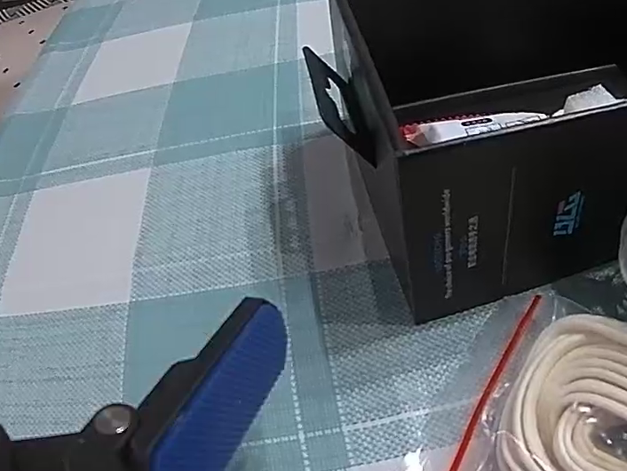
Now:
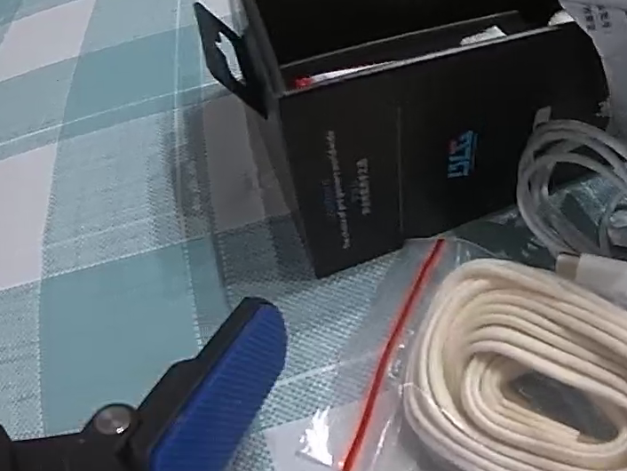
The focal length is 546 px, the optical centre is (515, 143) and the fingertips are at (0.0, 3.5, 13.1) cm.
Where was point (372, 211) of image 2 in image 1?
[477, 264]
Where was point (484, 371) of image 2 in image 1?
[577, 421]
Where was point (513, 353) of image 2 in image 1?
[606, 404]
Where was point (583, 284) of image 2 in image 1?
out of view
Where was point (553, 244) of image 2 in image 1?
out of view
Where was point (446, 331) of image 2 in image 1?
[541, 383]
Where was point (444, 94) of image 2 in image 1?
[555, 155]
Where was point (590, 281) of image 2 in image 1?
out of view
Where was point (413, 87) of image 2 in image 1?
[527, 149]
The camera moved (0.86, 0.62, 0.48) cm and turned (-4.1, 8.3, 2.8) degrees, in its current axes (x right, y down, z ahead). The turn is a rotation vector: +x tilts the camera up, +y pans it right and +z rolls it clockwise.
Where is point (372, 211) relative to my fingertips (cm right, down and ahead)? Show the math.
In image 1: (477, 264)
Lens distortion: too large to triangulate
Depth ≈ 15.5 cm
Right of the camera ≈ -4.2 cm
Down from the camera ≈ 2.0 cm
Offset = (right, down, depth) - fingertips = (-4.2, 2.0, 15.5) - (0.0, 3.5, 13.1) = (-4.2, -1.5, 2.4) cm
Would closing now pinch that exact spot? no
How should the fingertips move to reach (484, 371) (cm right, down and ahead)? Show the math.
In image 1: (577, 421)
Lens distortion: too large to triangulate
Depth ≈ 12.1 cm
Right of the camera ≈ -0.7 cm
Down from the camera ≈ 5.4 cm
Offset = (right, down, depth) - fingertips = (-0.7, 5.4, 12.1) - (0.0, 3.5, 13.1) = (-0.7, 1.9, -1.0) cm
Would closing now pinch that exact spot? maybe
